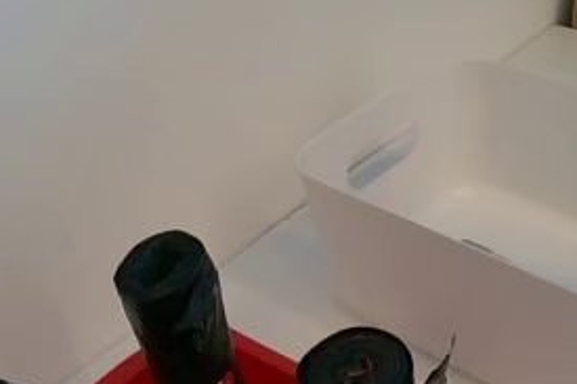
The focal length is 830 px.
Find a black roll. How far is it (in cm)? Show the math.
Pixel: (168, 286)
Endpoints: (155, 379), (231, 348)
Size in pixels = √((231 − 155)² + (379 − 348)²) = 82 px
Real size ≈ 3.9 cm
Depth = focal length × real size ÷ size in pixels = 830 × 3.9 ÷ 82 = 39.5 cm
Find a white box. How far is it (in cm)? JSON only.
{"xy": [471, 198], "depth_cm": 67.4}
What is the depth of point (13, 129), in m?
0.456
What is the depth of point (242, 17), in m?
0.562
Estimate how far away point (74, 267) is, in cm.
52.5
